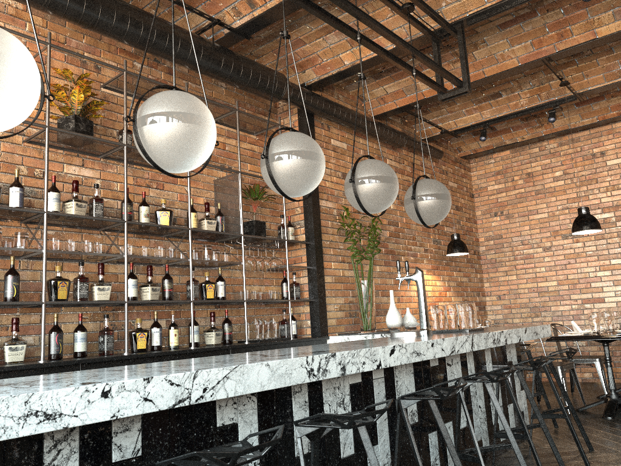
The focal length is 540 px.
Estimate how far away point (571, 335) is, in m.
5.321
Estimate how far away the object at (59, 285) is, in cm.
356.5
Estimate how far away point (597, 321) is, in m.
5.212
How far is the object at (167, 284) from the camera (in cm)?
422.3
